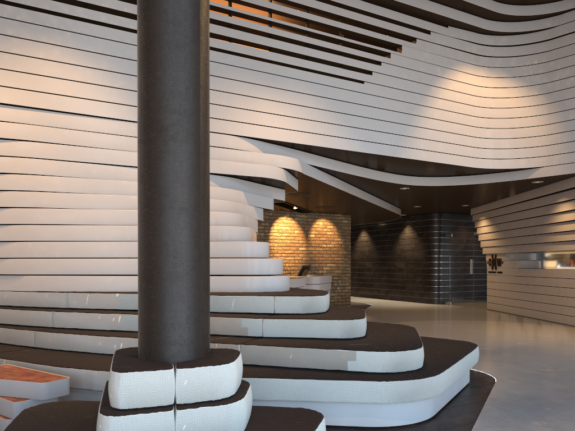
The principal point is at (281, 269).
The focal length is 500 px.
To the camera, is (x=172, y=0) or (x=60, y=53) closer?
(x=172, y=0)

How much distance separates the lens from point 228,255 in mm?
5218

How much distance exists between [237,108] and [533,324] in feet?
23.7

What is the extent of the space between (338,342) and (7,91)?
432 centimetres

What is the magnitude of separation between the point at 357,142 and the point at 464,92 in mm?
2552

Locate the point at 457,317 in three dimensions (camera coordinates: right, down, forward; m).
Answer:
(3.91, 1.08, 11.03)

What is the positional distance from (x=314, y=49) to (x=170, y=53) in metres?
5.14

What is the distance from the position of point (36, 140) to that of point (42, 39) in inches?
43.3

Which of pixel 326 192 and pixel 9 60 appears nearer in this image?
pixel 9 60

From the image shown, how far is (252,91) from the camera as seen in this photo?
659 cm

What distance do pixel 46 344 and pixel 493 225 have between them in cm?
1081

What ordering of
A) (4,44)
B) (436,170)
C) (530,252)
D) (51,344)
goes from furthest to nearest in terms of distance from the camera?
(530,252), (436,170), (4,44), (51,344)

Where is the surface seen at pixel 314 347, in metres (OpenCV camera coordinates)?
(0.25, 0.61, 3.84)

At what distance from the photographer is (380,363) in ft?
12.1

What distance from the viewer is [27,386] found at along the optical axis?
350 cm

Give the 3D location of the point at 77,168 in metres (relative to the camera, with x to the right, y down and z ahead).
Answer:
(-2.28, -1.13, 5.54)

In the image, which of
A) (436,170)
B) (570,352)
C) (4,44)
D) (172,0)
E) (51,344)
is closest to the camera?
(172,0)

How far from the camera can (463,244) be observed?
553 inches

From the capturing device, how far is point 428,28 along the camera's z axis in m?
8.14

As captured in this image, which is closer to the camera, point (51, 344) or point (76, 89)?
point (51, 344)

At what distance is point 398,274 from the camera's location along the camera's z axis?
1586cm

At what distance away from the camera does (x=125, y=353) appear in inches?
106

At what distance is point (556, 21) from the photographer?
8.37 meters
